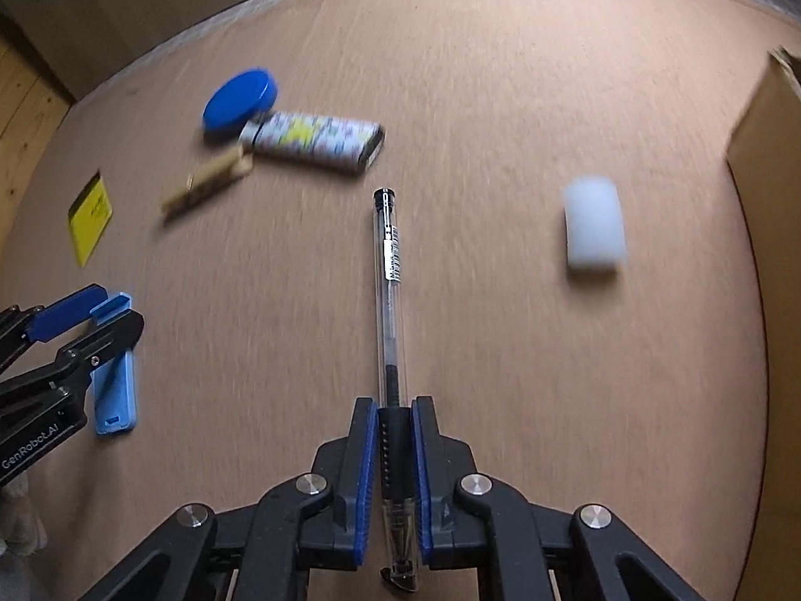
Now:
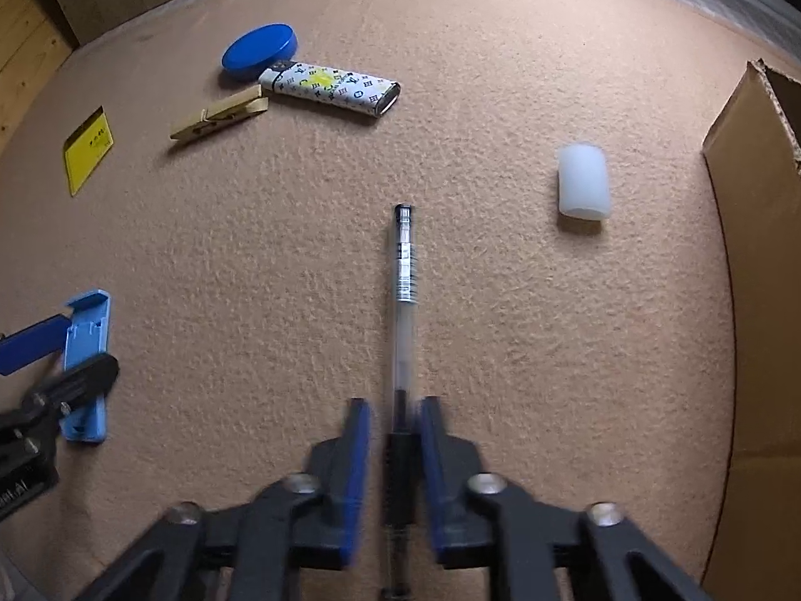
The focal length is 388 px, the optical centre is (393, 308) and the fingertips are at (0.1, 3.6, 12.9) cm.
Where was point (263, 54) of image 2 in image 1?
[243, 106]
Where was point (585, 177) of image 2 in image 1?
[595, 218]
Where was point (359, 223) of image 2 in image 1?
[353, 296]
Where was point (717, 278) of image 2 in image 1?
[748, 315]
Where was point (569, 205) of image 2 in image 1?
[579, 254]
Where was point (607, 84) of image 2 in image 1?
[613, 91]
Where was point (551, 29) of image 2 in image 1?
[544, 33]
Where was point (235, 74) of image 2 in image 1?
[218, 132]
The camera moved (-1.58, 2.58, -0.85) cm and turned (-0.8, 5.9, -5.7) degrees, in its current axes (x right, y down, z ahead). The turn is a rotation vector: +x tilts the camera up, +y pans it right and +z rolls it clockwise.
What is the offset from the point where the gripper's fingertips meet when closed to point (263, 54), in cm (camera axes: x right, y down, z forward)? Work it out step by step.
In image 1: (243, 106)
Lens distortion: too large to triangulate
Depth by eye ≈ 18.6 cm
Right of the camera ≈ -7.8 cm
Down from the camera ≈ -15.3 cm
From the fingertips = (right, down, depth) − fingertips = (-7.8, -15.3, 18.6) − (0.1, 3.6, 12.9) = (-7.9, -18.9, 5.7) cm
If I closed now, would that point be between the fingertips? no
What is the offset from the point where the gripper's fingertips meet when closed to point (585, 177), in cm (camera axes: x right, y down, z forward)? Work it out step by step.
In image 1: (595, 218)
Lens distortion: too large to triangulate
Depth by eye ≈ 13.2 cm
Right of the camera ≈ 7.5 cm
Down from the camera ≈ -5.1 cm
From the fingertips = (right, down, depth) − fingertips = (7.5, -5.1, 13.2) − (0.1, 3.6, 12.9) = (7.4, -8.7, 0.3) cm
If I closed now, would that point be between the fingertips? no
